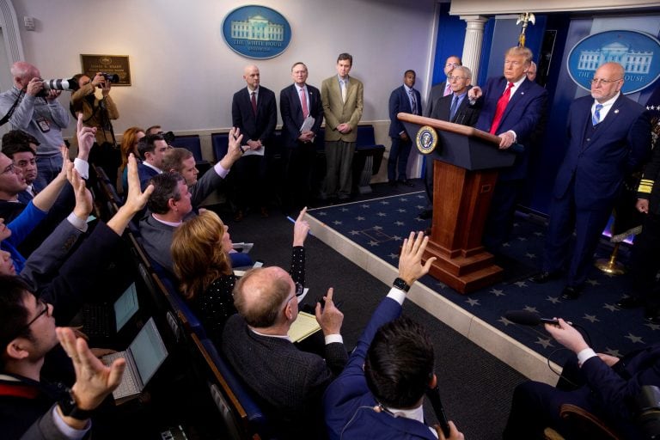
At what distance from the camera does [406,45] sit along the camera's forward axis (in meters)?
6.40

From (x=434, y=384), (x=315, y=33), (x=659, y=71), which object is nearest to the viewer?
(x=434, y=384)

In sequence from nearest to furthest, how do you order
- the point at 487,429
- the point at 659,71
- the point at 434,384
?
1. the point at 434,384
2. the point at 487,429
3. the point at 659,71

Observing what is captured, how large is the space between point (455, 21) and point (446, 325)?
496 cm

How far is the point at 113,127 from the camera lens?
15.3 ft

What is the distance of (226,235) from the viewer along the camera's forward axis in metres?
2.03

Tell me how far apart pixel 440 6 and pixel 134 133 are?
5.12m

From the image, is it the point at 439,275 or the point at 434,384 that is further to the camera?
the point at 439,275

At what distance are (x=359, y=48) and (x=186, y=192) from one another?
4581 mm

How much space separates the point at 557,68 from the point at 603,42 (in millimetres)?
527

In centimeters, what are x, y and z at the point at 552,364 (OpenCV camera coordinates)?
(130, 85, 245)

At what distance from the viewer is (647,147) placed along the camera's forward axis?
282 cm

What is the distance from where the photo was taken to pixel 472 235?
3.21m

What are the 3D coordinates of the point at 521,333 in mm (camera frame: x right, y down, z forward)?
(1250, 744, 2729)

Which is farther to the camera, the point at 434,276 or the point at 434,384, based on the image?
the point at 434,276

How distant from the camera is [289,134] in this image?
5.13m

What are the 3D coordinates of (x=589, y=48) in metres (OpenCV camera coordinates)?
(2.71, -1.80, 4.37)

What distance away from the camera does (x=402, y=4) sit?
6145 millimetres

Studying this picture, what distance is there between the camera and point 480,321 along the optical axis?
282 centimetres

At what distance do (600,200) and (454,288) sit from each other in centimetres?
121

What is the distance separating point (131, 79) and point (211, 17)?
3.87 ft

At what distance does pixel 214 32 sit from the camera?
4973 mm

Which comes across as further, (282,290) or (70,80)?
(70,80)
